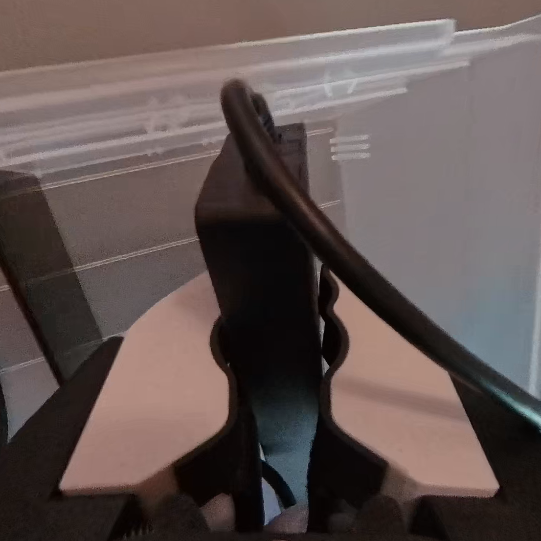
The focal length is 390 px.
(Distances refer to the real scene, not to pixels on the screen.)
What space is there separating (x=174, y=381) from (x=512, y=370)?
0.12 m

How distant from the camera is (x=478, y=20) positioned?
0.679 feet

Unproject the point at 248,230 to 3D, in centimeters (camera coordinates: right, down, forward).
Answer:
(-0.4, -0.7, 7.3)

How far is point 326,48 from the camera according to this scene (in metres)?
0.16

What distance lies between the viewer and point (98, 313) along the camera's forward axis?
176 millimetres

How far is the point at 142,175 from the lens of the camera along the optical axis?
0.17 m

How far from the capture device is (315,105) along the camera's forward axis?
0.18 meters

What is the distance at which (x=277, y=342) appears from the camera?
0.09 meters

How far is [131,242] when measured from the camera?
174mm

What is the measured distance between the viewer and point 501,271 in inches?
5.42

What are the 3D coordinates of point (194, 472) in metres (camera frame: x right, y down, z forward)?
(-0.013, 0.035, 0.066)

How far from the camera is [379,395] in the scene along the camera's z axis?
7.8 cm

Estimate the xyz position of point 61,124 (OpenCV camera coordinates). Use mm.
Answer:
(-46, -31, 90)
